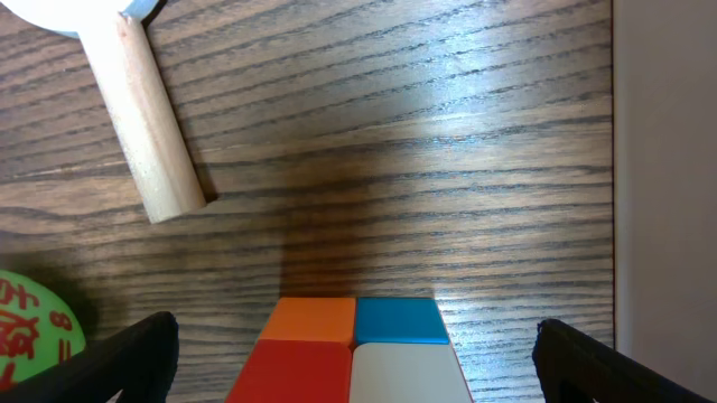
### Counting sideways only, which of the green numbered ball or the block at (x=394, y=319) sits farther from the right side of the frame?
the green numbered ball

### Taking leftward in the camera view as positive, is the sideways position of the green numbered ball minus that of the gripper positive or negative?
positive

